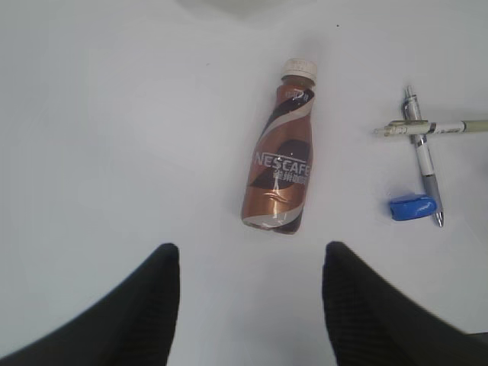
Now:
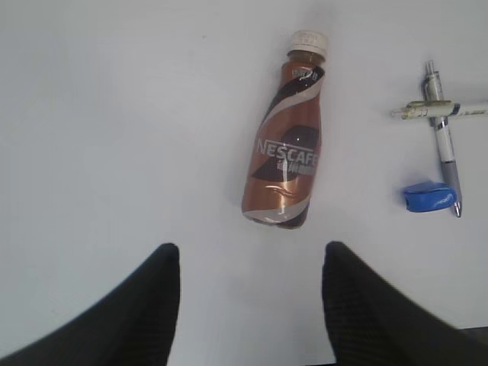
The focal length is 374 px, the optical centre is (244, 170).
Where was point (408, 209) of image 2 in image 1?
[393, 218]
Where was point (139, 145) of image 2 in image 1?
[148, 159]
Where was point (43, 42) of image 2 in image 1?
[64, 67]
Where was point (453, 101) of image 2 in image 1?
[429, 121]
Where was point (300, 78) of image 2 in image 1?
[293, 99]
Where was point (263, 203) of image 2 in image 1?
[261, 209]
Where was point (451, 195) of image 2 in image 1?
[430, 203]
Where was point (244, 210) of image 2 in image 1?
[243, 217]
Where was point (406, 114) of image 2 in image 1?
[388, 132]
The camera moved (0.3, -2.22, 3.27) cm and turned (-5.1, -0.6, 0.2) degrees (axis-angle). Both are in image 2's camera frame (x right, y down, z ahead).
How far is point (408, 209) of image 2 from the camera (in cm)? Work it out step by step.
In image 1: (393, 218)
Lens distortion: small
With the camera's turn undone = (393, 218) rotated by (5.1, 0.6, -0.2) degrees = (397, 184)
Disparity in y = 184 - 209 = -25 px
Pixels from centre = 184 - 170 = 14 px
Depth = (focal length * move down - pixels from centre * move ahead) / disparity = (374 * (-2.22) - 14 * 3.27) / (-25) = (-830.28 - 45.78) / (-25) = -876.06 / (-25) = 35.0 cm
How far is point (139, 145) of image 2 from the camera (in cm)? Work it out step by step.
In image 1: (148, 159)
Lens distortion: small
With the camera's turn undone = (148, 159) rotated by (5.1, 0.6, -0.2) degrees = (151, 126)
Disparity in y = 126 - 145 = -19 px
Pixels from centre = 126 - 170 = -44 px
Depth = (focal length * move down - pixels from centre * move ahead) / disparity = (374 * (-2.22) - (-44) * 3.27) / (-19) = (-830.28 - (-143.88)) / (-19) = -686.4 / (-19) = 36.1 cm
